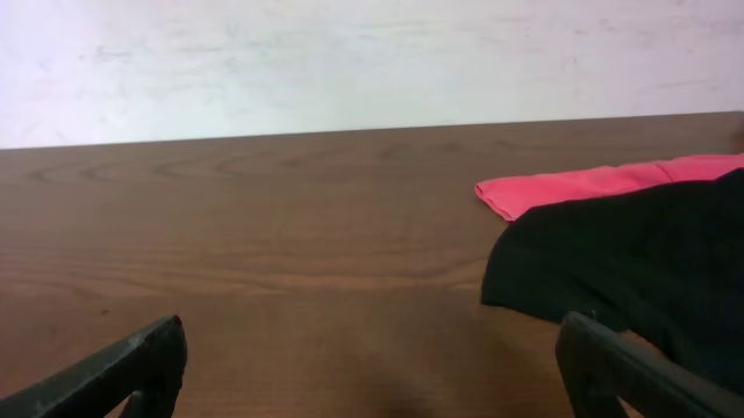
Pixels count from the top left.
Q: The black fabric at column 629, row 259, relative to the gripper: left side or right side?
A: right
Q: How much more must the gripper move forward for its fingers to be level with the black fabric? (in mm) Number only.
A: 199
